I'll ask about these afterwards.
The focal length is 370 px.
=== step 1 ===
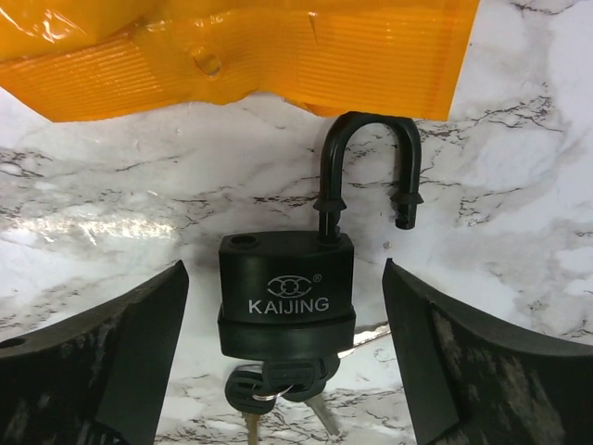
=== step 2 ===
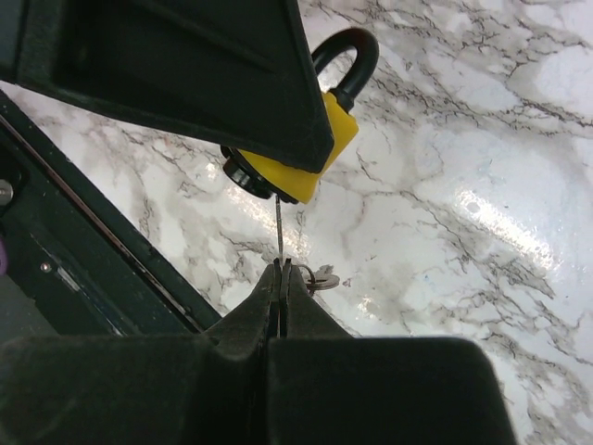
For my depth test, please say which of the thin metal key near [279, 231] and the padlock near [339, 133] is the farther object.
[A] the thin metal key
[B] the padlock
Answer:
A
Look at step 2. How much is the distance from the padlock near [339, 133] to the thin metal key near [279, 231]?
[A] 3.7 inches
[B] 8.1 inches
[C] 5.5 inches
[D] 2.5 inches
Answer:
B
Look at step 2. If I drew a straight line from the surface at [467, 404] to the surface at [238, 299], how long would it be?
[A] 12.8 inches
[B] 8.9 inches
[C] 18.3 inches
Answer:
A
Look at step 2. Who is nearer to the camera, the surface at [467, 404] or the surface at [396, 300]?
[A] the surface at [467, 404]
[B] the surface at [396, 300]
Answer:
A
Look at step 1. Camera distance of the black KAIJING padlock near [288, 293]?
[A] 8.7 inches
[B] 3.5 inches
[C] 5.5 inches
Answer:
C
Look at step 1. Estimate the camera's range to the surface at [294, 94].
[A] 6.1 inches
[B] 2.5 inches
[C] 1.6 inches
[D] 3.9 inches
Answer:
D
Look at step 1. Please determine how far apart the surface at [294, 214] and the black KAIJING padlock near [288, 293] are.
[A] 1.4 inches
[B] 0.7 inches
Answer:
A
